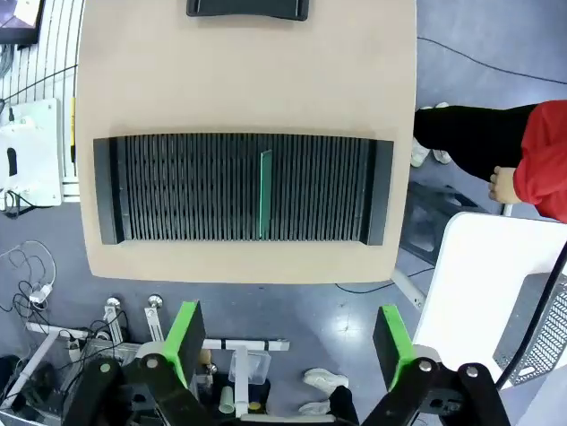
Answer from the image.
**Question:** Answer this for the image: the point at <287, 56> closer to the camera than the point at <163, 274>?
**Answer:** yes

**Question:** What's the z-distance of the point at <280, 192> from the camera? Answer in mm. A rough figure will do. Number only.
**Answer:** 519

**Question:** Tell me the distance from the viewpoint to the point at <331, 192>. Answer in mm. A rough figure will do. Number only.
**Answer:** 526

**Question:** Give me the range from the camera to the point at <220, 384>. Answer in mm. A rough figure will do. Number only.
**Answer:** 1678

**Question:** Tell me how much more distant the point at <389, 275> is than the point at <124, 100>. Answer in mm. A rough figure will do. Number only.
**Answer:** 135

